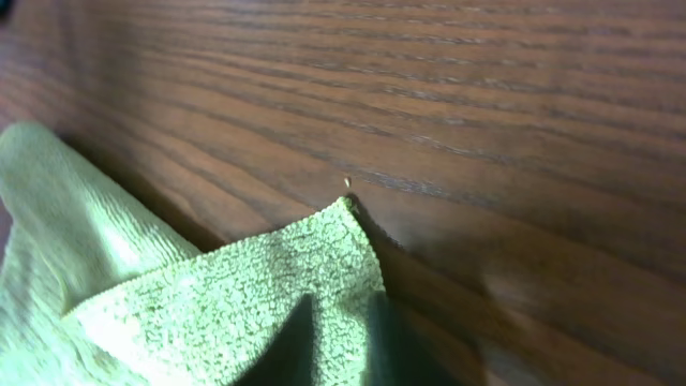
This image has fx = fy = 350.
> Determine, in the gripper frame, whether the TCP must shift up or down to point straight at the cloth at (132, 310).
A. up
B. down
B.
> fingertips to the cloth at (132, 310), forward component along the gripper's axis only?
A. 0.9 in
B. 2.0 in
B.
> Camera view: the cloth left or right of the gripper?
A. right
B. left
B.
